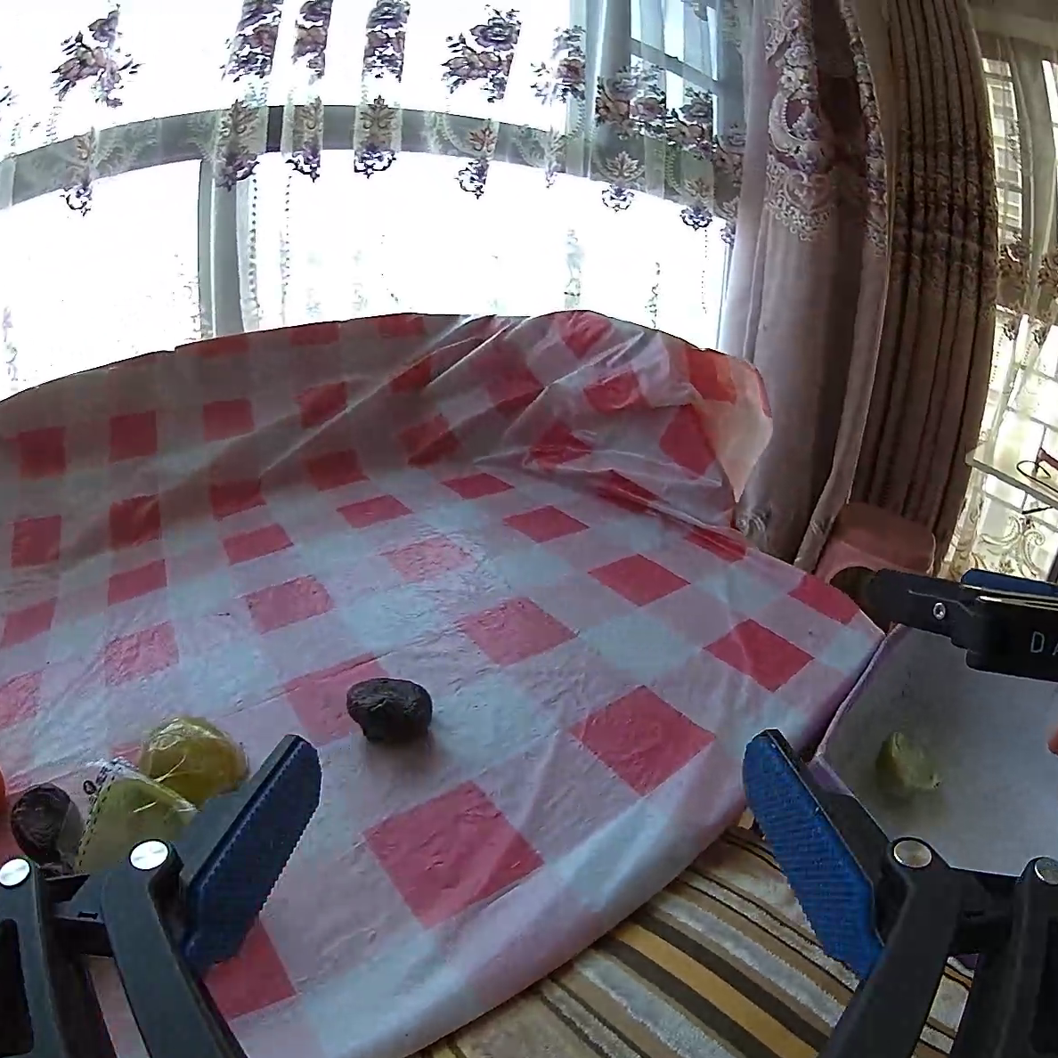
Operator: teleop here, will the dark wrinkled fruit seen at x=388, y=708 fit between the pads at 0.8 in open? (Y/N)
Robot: N.
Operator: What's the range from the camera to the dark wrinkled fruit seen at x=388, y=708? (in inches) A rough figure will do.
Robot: 9
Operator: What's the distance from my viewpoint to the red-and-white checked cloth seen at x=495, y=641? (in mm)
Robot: 331
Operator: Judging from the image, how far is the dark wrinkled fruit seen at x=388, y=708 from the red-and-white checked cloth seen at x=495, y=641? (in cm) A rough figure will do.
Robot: 10
